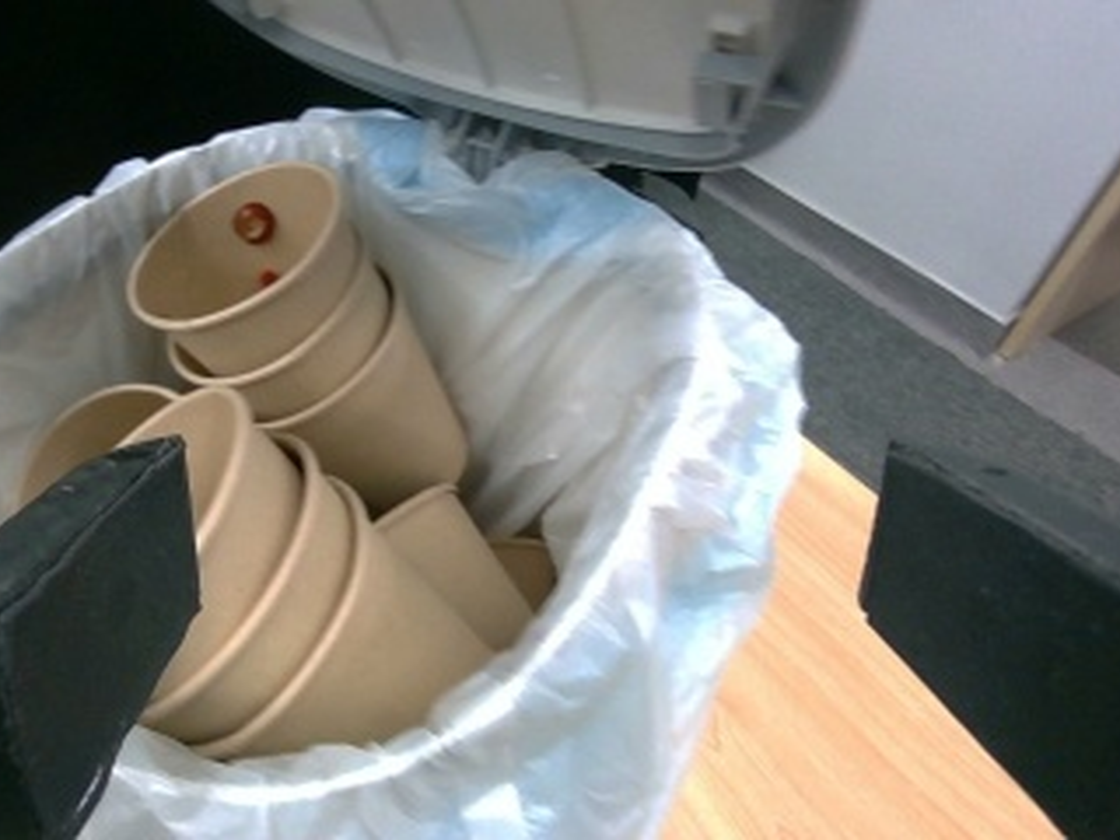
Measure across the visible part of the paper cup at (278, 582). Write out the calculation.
Physical size ≈ 5.5 cm
Opposite edges: (201, 738), (327, 485)
Size in pixels = √((327 − 201)² + (738 − 485)²) = 283 px
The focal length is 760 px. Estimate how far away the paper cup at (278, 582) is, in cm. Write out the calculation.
Distance from the camera = focal length × physical size ÷ size in pixels = 760 × 5.5 ÷ 283 = 14.8 cm
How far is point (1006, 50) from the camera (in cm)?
117.2
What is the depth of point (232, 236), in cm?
26.3
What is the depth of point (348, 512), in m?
0.175
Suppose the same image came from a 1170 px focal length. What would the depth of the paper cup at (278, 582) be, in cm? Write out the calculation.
Distance from the camera = focal length × physical size ÷ size in pixels = 1170 × 5.5 ÷ 283 = 22.7 cm
